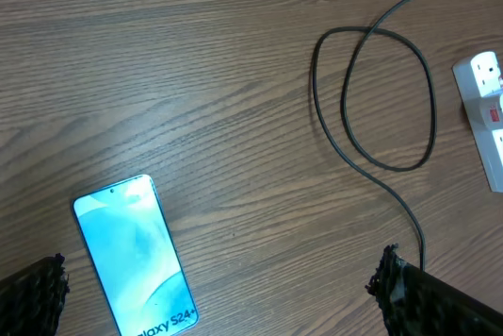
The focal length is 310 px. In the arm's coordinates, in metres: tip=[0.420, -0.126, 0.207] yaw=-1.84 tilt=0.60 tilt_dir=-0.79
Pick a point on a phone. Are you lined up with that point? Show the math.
Phone: at (120, 216)
Going straight down, the gripper lands at: (141, 212)
Offset right in the image ≈ -0.019 m
Offset up in the image ≈ -0.003 m
Image right, in the arm's axes = (cos(yaw), sin(yaw)) = (cos(-1.84), sin(-1.84)) = (-0.266, -0.964)
Image up, in the arm's axes = (-sin(yaw), cos(yaw)) = (0.964, -0.266)
Move = offset right * image right + offset up * image up = -0.019 * (-0.266, -0.964) + (-0.003) * (0.964, -0.266) = (0.002, 0.019) m
Goal = tip + move = (0.420, -0.126) + (0.002, 0.019) = (0.422, -0.107) m
Distance to move = sqrt(0.002^2 + 0.019^2) = 0.019 m
Lined up (within 0.02 m)? 0.019 < 0.02, so yes
